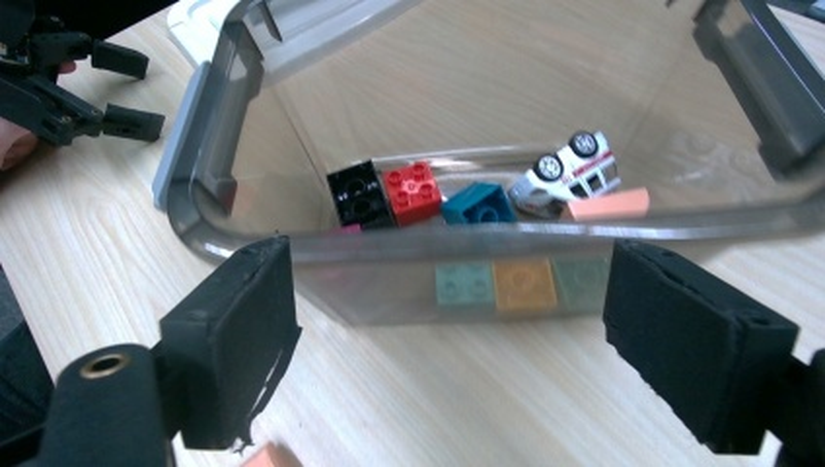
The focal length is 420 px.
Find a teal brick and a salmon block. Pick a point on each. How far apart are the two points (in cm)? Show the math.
Teal brick: pixel (481, 205), depth ≈ 25.6 cm
Salmon block: pixel (608, 205), depth ≈ 23.8 cm
Offset in the image plane ≈ 6.9 cm
Depth offset = 25.6 - 23.8 = 1.8 cm
Straight-line distance = sqrt(offset in the image plane^2 + depth offset^2) = sqrt(6.9^2 + 1.8^2) = 7.1 cm
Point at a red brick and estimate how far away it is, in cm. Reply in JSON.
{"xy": [419, 189], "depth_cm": 26.9}
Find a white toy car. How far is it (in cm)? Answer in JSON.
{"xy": [573, 164], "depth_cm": 24.5}
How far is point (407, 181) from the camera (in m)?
0.275
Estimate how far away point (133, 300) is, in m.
0.277
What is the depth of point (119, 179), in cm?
33.1
